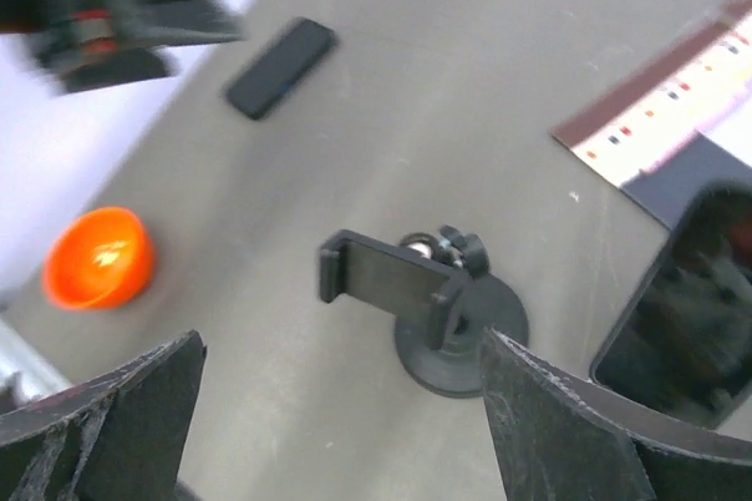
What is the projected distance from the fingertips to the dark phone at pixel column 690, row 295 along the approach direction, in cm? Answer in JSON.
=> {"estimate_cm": 8.0}
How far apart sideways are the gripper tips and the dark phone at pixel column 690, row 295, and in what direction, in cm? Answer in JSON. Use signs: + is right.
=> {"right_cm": 18.8}
